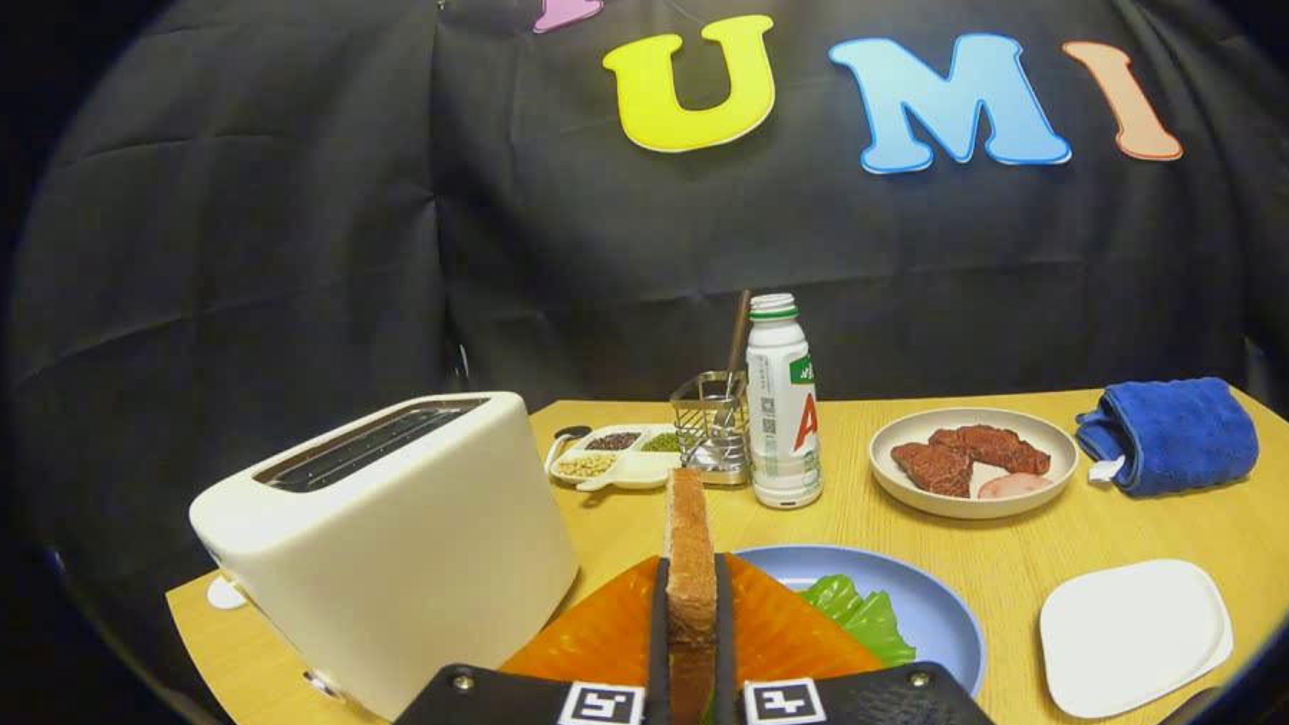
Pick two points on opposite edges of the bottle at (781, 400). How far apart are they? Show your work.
Real span ≈ 5.7 cm
Endpoints: (746, 402), (815, 399)
Span in the image = sqrt((815 - 746)^2 + (402 - 399)^2) = 69 px
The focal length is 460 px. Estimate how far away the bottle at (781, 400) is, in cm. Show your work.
Distance = focal length * real span / span in the image = 460 * 5.7 / 69 = 38.0 cm
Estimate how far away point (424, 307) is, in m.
0.814
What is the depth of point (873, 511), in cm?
35.2
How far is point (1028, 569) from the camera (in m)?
0.214
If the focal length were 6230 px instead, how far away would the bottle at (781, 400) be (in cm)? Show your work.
Distance = focal length * real span / span in the image = 6230 * 5.7 / 69 = 514.7 cm
